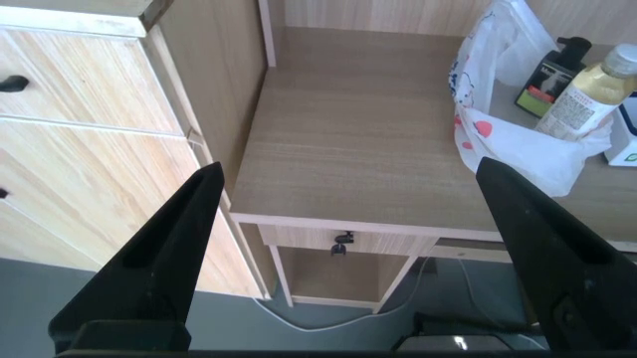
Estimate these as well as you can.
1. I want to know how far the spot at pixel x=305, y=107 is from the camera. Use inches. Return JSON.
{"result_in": 22.5}
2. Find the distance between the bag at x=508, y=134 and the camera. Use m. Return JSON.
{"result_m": 0.442}
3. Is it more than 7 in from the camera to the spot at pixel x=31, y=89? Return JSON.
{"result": true}
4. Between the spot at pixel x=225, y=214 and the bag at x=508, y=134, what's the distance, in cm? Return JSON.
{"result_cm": 43.3}
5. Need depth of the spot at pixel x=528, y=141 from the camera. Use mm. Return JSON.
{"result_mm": 428}
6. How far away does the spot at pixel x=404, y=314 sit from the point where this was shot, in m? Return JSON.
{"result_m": 1.052}
